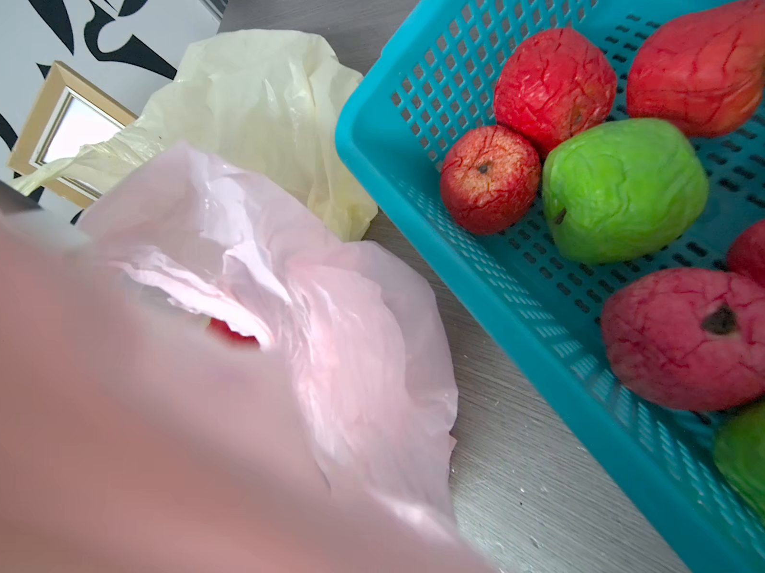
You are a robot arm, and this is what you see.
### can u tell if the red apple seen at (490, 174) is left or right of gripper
right

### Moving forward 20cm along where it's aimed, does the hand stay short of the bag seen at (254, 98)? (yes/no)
yes

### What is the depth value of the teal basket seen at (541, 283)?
around 22.4cm

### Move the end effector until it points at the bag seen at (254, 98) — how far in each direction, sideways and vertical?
10.7cm left, then 10.1cm up

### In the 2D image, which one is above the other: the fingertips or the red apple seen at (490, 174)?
the red apple seen at (490, 174)

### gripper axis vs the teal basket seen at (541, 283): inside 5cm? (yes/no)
no

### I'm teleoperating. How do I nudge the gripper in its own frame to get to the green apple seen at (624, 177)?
11.9cm right, then 6.4cm up, then 9.5cm forward

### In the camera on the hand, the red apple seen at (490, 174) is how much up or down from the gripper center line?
5.8cm up

